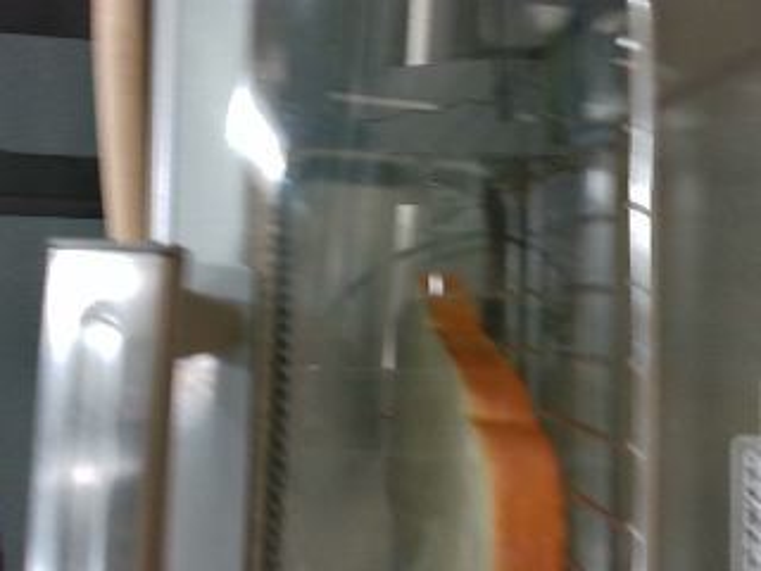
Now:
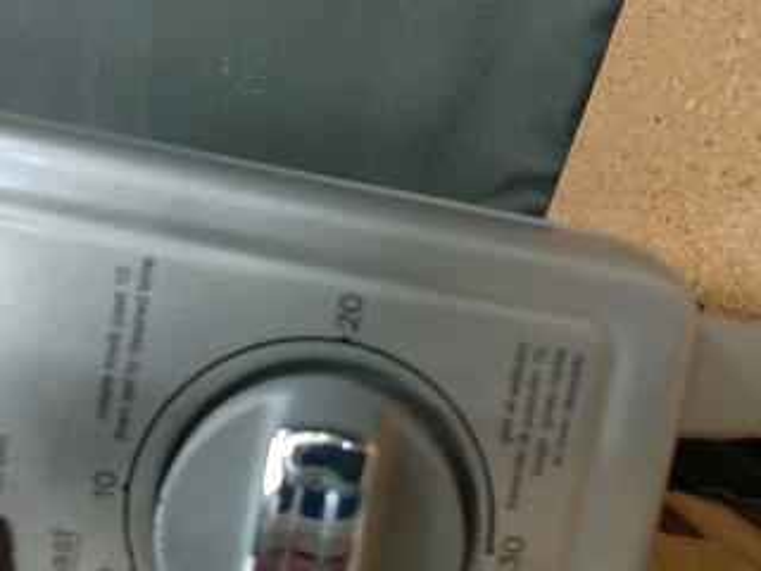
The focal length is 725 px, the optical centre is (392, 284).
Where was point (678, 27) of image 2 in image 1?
out of view
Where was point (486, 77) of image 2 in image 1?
out of view
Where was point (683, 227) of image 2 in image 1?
out of view
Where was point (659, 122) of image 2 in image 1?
out of view
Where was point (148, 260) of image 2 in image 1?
out of view
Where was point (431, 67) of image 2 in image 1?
out of view
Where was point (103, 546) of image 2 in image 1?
out of view
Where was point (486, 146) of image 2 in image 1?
out of view
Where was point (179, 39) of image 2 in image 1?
out of view
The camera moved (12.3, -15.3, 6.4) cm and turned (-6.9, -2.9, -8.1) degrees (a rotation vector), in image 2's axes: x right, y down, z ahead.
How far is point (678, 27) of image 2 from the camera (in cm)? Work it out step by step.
Match in image 1: out of view, so can't triangulate
Depth: about 25.8 cm
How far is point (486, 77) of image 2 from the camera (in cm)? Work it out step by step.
Match in image 1: out of view, so can't triangulate
Depth: about 34.1 cm
